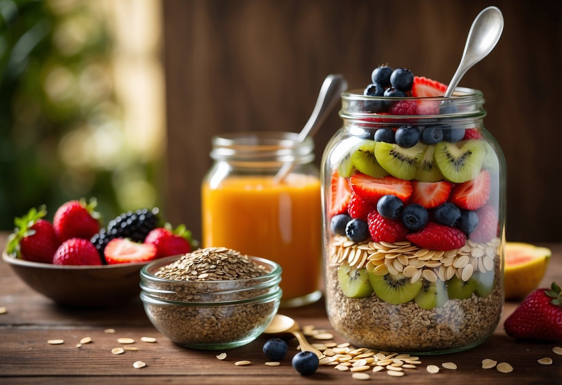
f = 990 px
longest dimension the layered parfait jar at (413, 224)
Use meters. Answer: Roughly 0.146m.
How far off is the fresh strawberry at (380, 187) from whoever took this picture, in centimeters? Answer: Roughly 56.0cm.
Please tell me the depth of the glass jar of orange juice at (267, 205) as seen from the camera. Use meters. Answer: Roughly 0.676m.
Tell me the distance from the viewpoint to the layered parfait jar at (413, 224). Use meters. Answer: Roughly 0.552m.
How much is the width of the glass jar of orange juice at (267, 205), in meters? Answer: Roughly 0.088m.
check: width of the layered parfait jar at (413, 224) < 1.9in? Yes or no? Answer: No.
